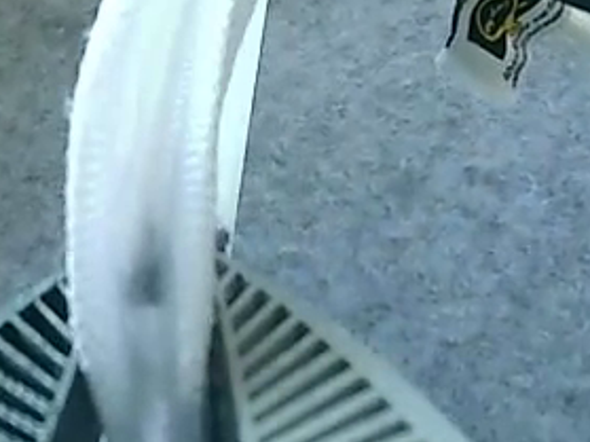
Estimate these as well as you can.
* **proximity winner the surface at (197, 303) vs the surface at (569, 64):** surface at (197, 303)
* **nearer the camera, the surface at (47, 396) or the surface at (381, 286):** surface at (47, 396)
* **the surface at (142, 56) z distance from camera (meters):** 0.112
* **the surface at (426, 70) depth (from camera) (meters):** 0.383
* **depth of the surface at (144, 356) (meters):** 0.115
